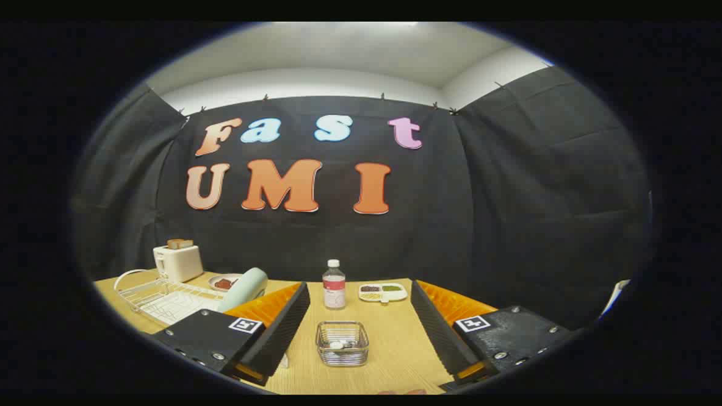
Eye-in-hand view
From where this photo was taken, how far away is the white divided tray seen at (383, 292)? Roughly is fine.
Close to 59 cm.
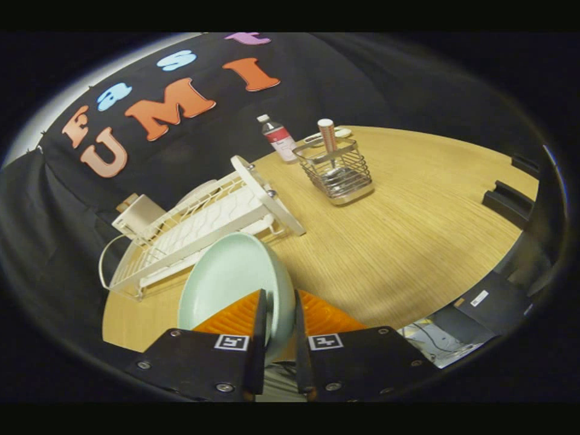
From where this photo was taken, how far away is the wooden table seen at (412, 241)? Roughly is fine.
Close to 20 cm.
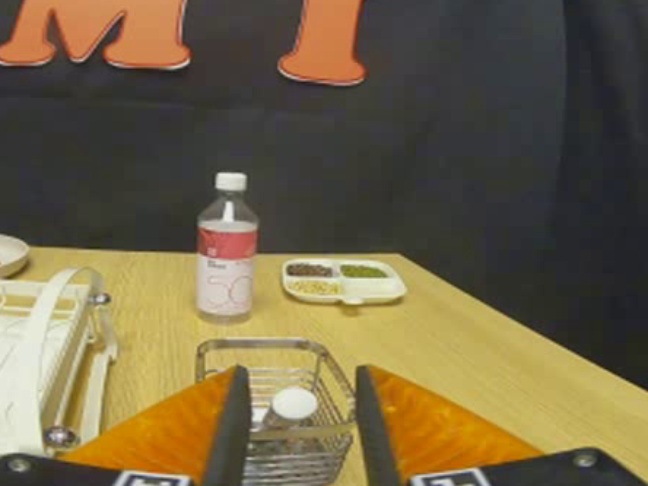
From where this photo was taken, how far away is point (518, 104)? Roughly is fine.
Close to 84 cm.
